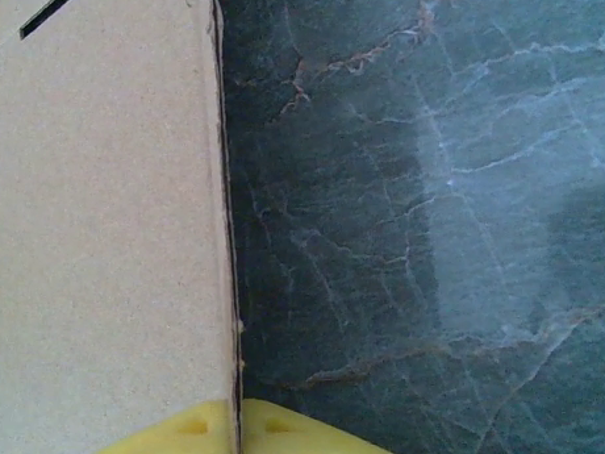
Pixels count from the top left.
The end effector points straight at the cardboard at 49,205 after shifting 2.5 in left and 0.2 in up.
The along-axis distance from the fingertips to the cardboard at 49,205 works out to 3.4 in.
